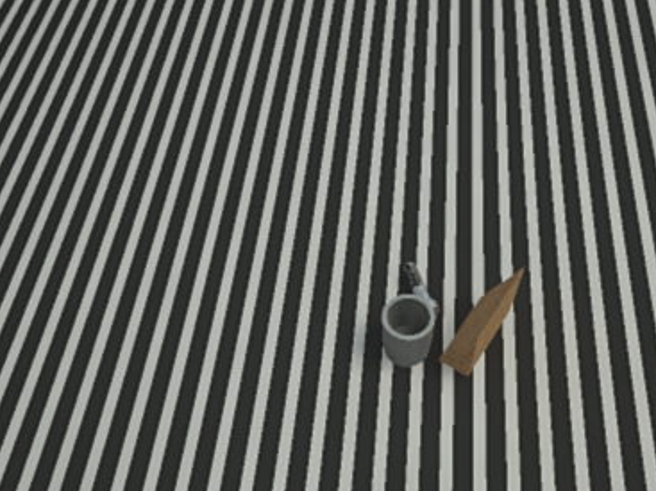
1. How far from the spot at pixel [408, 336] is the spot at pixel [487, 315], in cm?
5.2
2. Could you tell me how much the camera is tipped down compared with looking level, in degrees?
54
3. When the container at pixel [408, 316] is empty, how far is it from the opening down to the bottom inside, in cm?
3.5
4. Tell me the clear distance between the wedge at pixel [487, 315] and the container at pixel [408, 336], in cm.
0.9
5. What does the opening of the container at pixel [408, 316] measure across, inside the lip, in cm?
2.8
